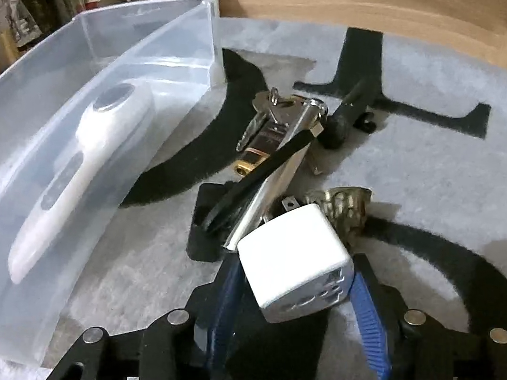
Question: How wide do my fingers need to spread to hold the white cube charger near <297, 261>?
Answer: approx. 0.035 m

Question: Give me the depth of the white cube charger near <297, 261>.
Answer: approx. 0.099 m

